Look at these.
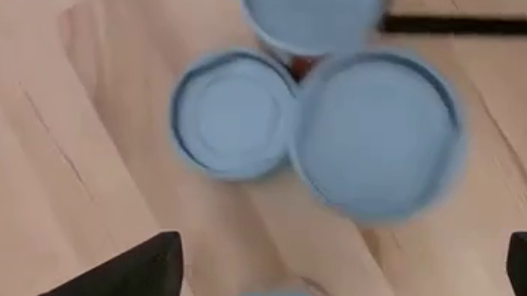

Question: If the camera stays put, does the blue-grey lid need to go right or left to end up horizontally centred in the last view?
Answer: left

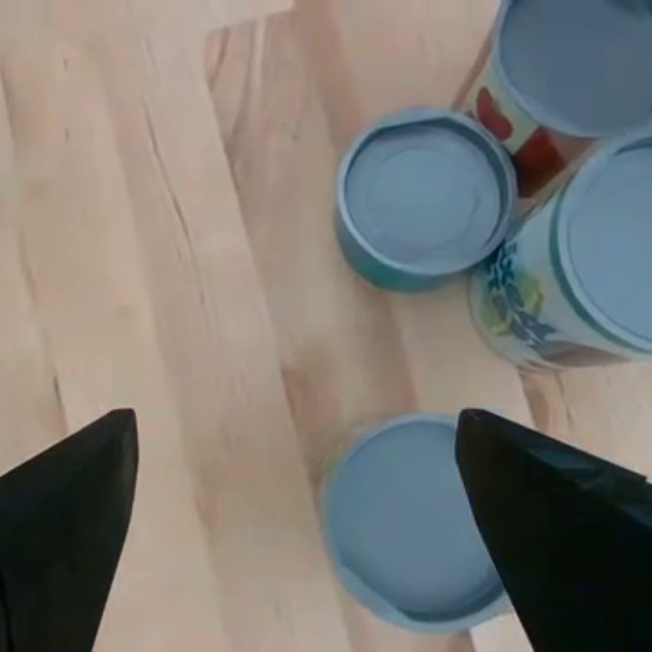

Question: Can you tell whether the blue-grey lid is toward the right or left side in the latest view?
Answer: right

